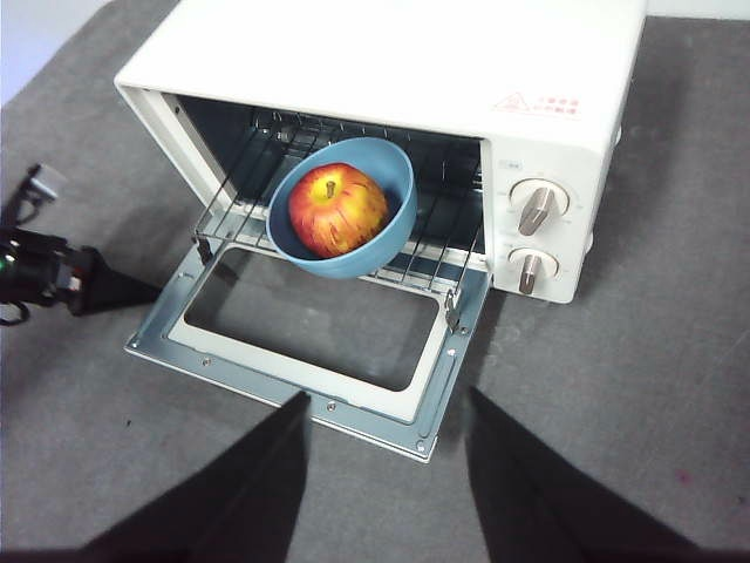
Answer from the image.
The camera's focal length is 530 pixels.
1. In image pixel coordinates, with x growing rightward, does the apple at pixel column 338, row 211 have a larger x value than the red warning label at pixel column 539, row 106? Format: JSON
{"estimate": "no"}
2. Counting everything to the gripper's left as seen by the camera, is the red warning label at pixel column 539, row 106 one of the things counted? Format: JSON
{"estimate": "no"}
